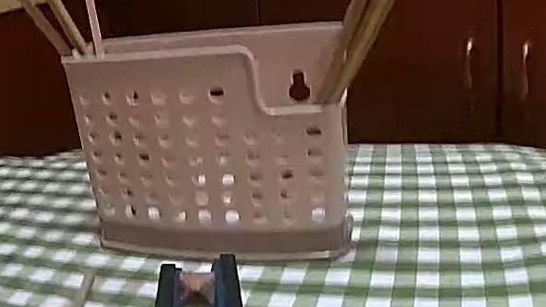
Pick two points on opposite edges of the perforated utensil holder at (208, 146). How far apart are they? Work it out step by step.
Real size ≈ 17.9 cm
Endpoints: (85, 154), (346, 139)
Apparent size = sqrt((346 - 85)^2 + (154 - 139)^2) = 261 px
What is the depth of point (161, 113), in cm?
36.5
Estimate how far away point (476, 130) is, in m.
0.667
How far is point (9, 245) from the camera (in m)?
0.446
